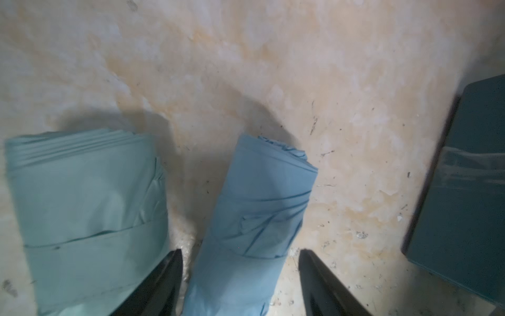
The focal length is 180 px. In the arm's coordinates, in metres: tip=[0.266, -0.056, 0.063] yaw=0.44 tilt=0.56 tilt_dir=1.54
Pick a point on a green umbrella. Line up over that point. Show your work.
Green umbrella: pixel (87, 205)
Where the gripper would land: (241, 253)
Error right in the picture: about -0.082 m
Error up in the picture: about 0.028 m
Picture right, in the arm's axes = (cos(yaw), sin(yaw)) = (cos(0.44), sin(0.44)) = (0.905, 0.426)
Picture up, in the arm's axes = (-sin(yaw), cos(yaw)) = (-0.426, 0.905)
Move = error right * picture right + error up * picture up = -0.082 * (0.905, 0.426) + 0.028 * (-0.426, 0.905) = (-0.086, -0.010) m
Goal = tip + move = (0.266, -0.056) + (-0.086, -0.010) = (0.180, -0.066) m
Distance to move = sqrt((-0.086)^2 + (-0.010)^2) = 0.087 m
Lined up before moving (within 0.02 m)? 0.087 >= 0.02, so no
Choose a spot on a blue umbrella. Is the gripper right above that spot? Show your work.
Blue umbrella: pixel (259, 202)
Where the gripper would land: (241, 253)
Error right in the picture: about 0.011 m
Error up in the picture: about 0.027 m
Picture right, in the arm's axes = (cos(yaw), sin(yaw)) = (cos(0.44), sin(0.44)) = (0.905, 0.426)
Picture up, in the arm's axes = (-sin(yaw), cos(yaw)) = (-0.426, 0.905)
Move = error right * picture right + error up * picture up = 0.011 * (0.905, 0.426) + 0.027 * (-0.426, 0.905) = (-0.002, 0.029) m
Goal = tip + move = (0.266, -0.056) + (-0.002, 0.029) = (0.264, -0.027) m
Distance to move = sqrt((-0.002)^2 + 0.029^2) = 0.029 m
Lined up (within 0.02 m)? 0.029 >= 0.02, so no
